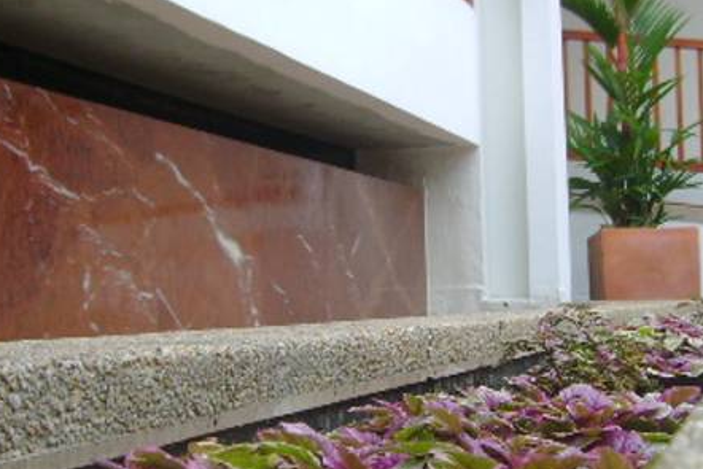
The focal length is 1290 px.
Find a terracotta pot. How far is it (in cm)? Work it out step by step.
Pixel: (644, 264)
Edges: (590, 263), (697, 264)
Span in pixels = √((697 - 590)² + (264 - 263)²) = 107 px
True span ≈ 39.9 cm
Distance = focal length · true span / span in pixels = 1290 · 39.9 / 107 = 481.0 cm
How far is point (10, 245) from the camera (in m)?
2.713
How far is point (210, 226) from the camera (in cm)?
324.6
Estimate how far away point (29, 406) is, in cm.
188.3
